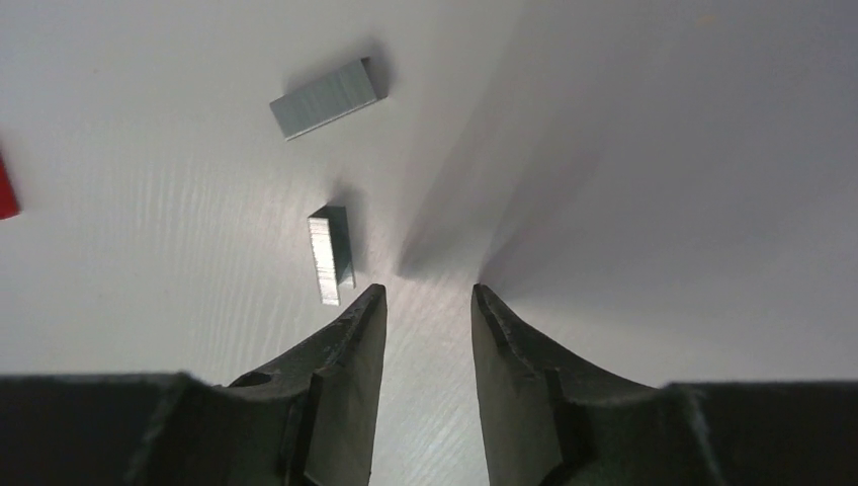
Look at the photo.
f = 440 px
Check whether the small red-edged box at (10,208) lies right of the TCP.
no

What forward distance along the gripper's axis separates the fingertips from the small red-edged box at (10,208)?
2in

